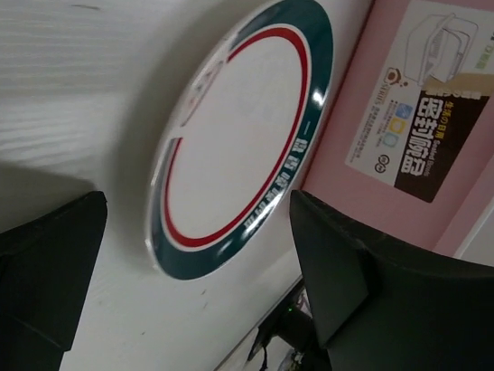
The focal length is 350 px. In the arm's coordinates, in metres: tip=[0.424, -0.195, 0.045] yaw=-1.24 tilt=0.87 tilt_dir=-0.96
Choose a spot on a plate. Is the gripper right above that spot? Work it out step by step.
Plate: at (237, 136)
Where the gripper would land: (158, 175)
Offset right in the picture ≈ 0.066 m
Offset up in the picture ≈ -0.016 m, after correcting for the viewing angle (in raw pixels, the point is above the landing spot)
Picture right, in the arm's axes = (cos(yaw), sin(yaw)) = (cos(-1.24), sin(-1.24)) = (0.325, -0.946)
Picture up, in the arm's axes = (-sin(yaw), cos(yaw)) = (0.946, 0.325)
Move = offset right * picture right + offset up * picture up = 0.066 * (0.325, -0.946) + (-0.016) * (0.946, 0.325) = (0.006, -0.068) m
New position = tip + move = (0.424, -0.195) + (0.006, -0.068) = (0.430, -0.263) m
Distance to move = sqrt(0.006^2 + (-0.068)^2) = 0.068 m
Lined up (within 0.02 m)? 0.068 >= 0.02, so no
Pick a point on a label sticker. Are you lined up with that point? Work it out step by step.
Label sticker: at (434, 86)
Where the gripper would land: (158, 175)
Offset right in the picture ≈ 0.233 m
Offset up in the picture ≈ -0.025 m, after correcting for the viewing angle (in raw pixels, the point is above the landing spot)
Picture right, in the arm's axes = (cos(yaw), sin(yaw)) = (cos(-1.24), sin(-1.24)) = (0.325, -0.946)
Picture up, in the arm's axes = (-sin(yaw), cos(yaw)) = (0.946, 0.325)
Move = offset right * picture right + offset up * picture up = 0.233 * (0.325, -0.946) + (-0.025) * (0.946, 0.325) = (0.052, -0.229) m
New position = tip + move = (0.424, -0.195) + (0.052, -0.229) = (0.476, -0.424) m
Distance to move = sqrt(0.052^2 + (-0.229)^2) = 0.235 m
Lined up (within 0.02 m)? 0.235 >= 0.02, so no
